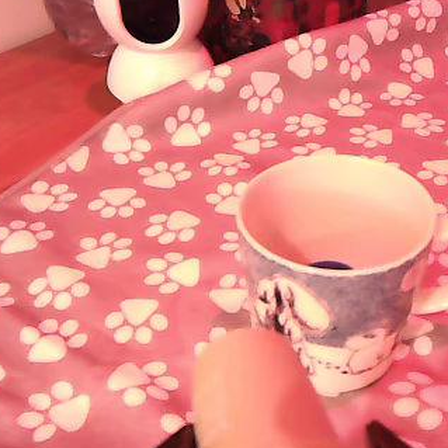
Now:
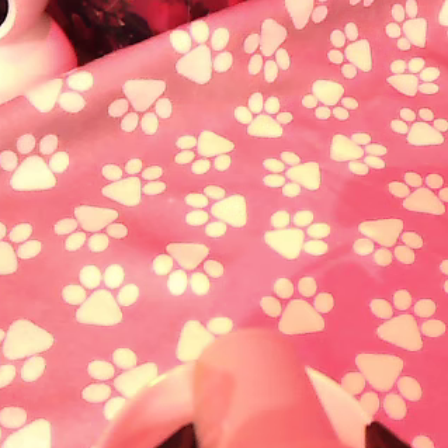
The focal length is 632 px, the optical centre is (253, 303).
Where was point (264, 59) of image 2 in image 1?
[351, 64]
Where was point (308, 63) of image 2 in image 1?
[384, 70]
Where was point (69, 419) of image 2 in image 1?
[212, 259]
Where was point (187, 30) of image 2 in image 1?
[296, 39]
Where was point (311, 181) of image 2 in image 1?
[385, 139]
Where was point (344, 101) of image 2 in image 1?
[412, 95]
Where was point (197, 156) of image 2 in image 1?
[300, 127]
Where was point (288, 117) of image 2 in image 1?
[369, 105]
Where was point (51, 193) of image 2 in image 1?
[197, 147]
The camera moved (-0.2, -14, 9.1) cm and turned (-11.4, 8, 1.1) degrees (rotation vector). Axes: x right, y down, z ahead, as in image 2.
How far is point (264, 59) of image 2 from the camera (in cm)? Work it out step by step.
Match in image 1: (351, 64)
Lens distortion: small
With the camera's turn undone = (351, 64) rotated by (11.4, -8, -1.1) degrees = (261, -91)
Parallax in y = -91 − 59 = -150 px
Pixels from centre = -91 − 303 = -394 px
Depth = (focal length × move down − pixels from centre × move ahead) ÷ parallax = (632 × (-14) − (-394) × 9.1) ÷ (-150) = (-8848 − (-3585.4)) ÷ (-150) = -5262.6 ÷ (-150) = 35.1 cm
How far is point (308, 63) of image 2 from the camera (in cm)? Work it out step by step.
Match in image 1: (384, 70)
Lens distortion: small
With the camera's turn undone = (384, 70) rotated by (11.4, -8, -1.1) degrees = (296, -82)
Parallax in y = -82 − 63 = -145 px
Pixels from centre = -82 − 303 = -385 px
Depth = (focal length × move down − pixels from centre × move ahead) ÷ parallax = (632 × (-14) − (-385) × 9.1) ÷ (-145) = (-8848 − (-3503.5)) ÷ (-145) = -5344.5 ÷ (-145) = 36.9 cm
